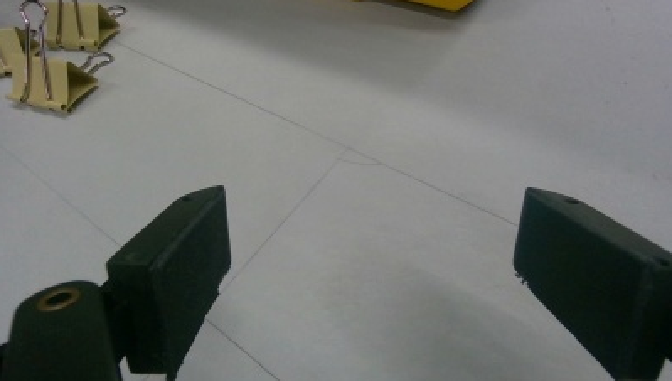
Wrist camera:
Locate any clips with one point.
[53, 83]
